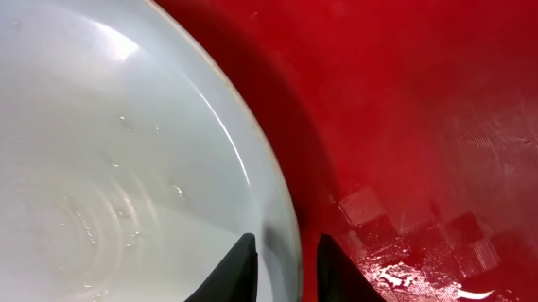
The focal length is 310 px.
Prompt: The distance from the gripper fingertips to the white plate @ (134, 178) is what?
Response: 2.2 in

